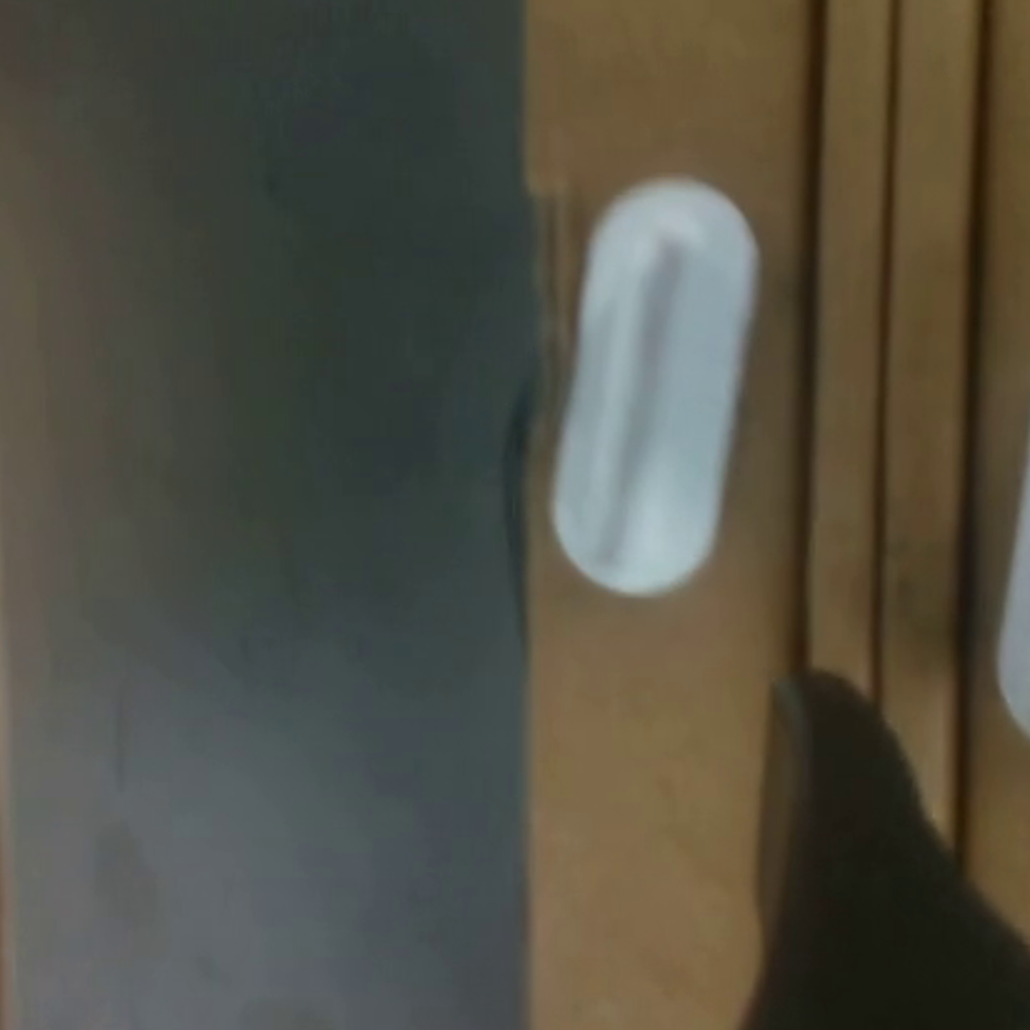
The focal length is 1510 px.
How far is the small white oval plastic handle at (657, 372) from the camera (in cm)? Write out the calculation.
Real span ≈ 3.7 cm
Edge pixels: (625, 593), (686, 181)
Span in pixels = √((686 - 625)² + (593 - 181)²) = 416 px
Distance from the camera = focal length × real span / span in pixels = 1510 × 3.7 / 416 = 13.4 cm
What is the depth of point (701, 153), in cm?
13.1
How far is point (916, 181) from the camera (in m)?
0.125
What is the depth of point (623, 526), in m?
0.137
